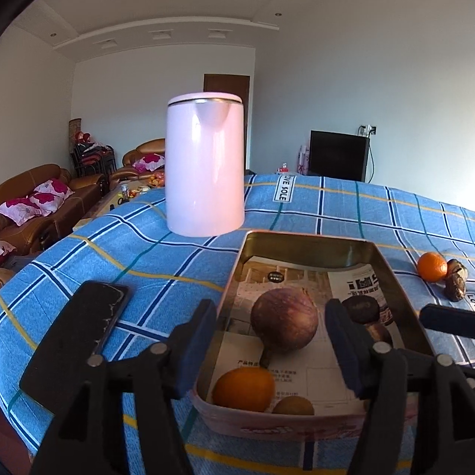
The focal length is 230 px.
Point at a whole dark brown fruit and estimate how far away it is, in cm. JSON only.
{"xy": [283, 314], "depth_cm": 14.7}
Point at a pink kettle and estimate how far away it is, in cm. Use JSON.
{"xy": [204, 159], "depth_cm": 29.6}
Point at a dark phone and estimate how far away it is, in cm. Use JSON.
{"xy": [86, 336], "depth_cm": 14.1}
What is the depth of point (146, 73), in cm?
270.7
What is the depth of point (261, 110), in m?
3.498
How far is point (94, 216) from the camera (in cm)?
123.1
